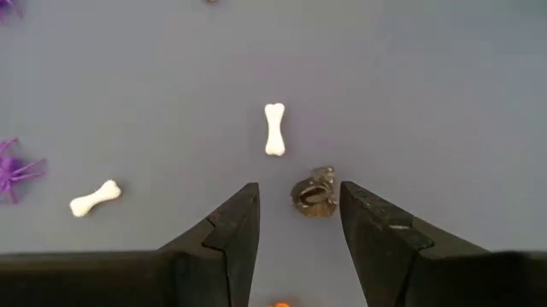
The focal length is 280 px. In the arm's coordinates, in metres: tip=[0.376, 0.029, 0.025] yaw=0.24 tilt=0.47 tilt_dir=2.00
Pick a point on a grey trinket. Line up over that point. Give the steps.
Grey trinket: at (314, 192)
Where the gripper would land: (299, 197)
Offset right in the picture: about 0.007 m
Offset up in the picture: about 0.002 m
Picture right, in the arm's axes = (cos(yaw), sin(yaw)) = (cos(0.24), sin(0.24)) = (0.971, 0.238)
Picture up, in the arm's axes = (-sin(yaw), cos(yaw)) = (-0.238, 0.971)
Move = offset right * picture right + offset up * picture up = 0.007 * (0.971, 0.238) + 0.002 * (-0.238, 0.971) = (0.006, 0.004) m
Target = tip + move = (0.376, 0.029) + (0.006, 0.004) = (0.382, 0.033) m
Length of the move = sqrt(0.006^2 + 0.004^2) = 0.007 m
Already lined up (within 0.02 m)? 0.007 < 0.02, so yes
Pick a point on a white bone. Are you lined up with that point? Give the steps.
White bone: at (273, 128)
Where the gripper would land: (299, 197)
Offset right in the picture: about -0.012 m
Offset up in the picture: about 0.033 m
Picture right, in the arm's axes = (cos(yaw), sin(yaw)) = (cos(0.24), sin(0.24)) = (0.971, 0.238)
Picture up, in the arm's axes = (-sin(yaw), cos(yaw)) = (-0.238, 0.971)
Move = offset right * picture right + offset up * picture up = -0.012 * (0.971, 0.238) + 0.033 * (-0.238, 0.971) = (-0.020, 0.029) m
Target = tip + move = (0.376, 0.029) + (-0.020, 0.029) = (0.356, 0.058) m
Length of the move = sqrt((-0.020)^2 + 0.029^2) = 0.035 m
Lined up (within 0.02 m)? 0.035 >= 0.02, so no
